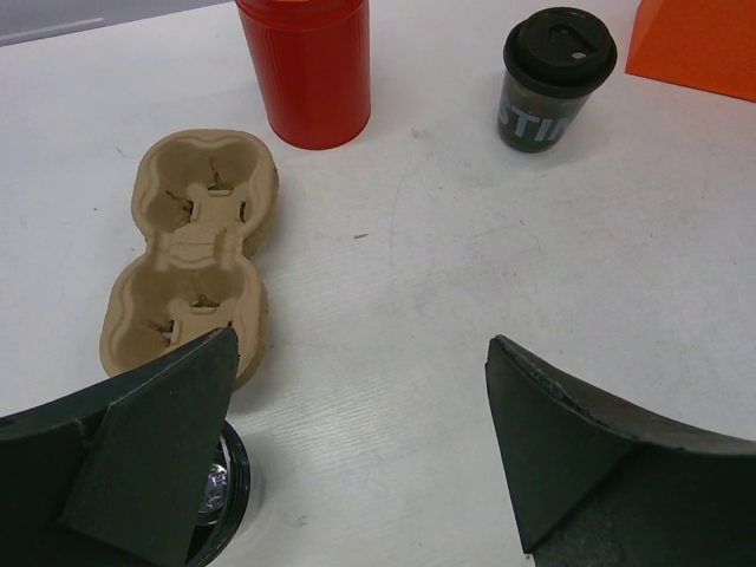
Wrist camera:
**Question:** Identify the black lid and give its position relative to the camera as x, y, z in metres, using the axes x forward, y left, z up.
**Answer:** 0.358, -0.144, 0.184

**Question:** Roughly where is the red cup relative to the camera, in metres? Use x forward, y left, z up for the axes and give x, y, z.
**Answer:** 0.349, 0.050, 0.185

